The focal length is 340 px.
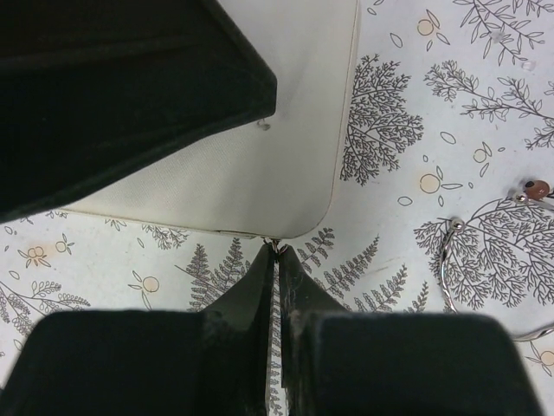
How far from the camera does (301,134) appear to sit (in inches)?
4.68

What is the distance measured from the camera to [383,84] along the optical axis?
157mm

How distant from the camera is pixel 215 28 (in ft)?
0.264

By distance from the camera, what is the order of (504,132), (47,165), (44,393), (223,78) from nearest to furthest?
(44,393) → (47,165) → (223,78) → (504,132)

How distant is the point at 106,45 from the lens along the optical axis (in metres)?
0.064

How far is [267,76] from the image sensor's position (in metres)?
0.099

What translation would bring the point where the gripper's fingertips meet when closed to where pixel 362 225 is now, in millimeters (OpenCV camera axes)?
(39, -12, 10)

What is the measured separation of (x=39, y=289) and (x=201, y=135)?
5.82 inches

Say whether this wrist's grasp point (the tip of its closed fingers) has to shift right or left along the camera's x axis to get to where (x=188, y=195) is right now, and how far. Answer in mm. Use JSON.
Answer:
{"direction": "left", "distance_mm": 33}

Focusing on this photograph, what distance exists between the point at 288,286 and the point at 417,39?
0.431 feet

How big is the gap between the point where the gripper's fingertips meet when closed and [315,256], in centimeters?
2.2

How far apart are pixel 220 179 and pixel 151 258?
72mm

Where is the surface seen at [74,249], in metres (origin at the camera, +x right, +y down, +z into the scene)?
(-0.106, 0.019, 0.173)

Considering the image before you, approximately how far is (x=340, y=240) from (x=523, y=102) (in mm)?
103

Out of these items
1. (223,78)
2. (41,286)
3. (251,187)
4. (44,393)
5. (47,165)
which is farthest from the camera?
(41,286)

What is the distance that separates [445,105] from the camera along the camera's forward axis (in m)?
0.155

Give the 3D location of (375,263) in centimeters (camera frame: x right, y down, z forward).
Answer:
(4.5, 2.4, 15.9)

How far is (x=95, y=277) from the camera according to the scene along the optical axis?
172mm

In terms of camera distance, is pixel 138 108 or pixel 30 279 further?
pixel 30 279

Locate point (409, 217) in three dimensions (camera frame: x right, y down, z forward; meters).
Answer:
(0.060, 0.003, 0.157)

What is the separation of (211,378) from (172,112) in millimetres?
68

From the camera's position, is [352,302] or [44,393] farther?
[352,302]

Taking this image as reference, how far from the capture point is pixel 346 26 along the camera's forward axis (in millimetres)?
118

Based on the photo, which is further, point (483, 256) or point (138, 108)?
point (483, 256)

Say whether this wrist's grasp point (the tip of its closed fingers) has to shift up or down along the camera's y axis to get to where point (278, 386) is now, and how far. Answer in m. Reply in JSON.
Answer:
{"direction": "down", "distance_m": 0.034}

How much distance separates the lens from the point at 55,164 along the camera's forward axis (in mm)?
65

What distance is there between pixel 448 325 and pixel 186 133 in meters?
0.074
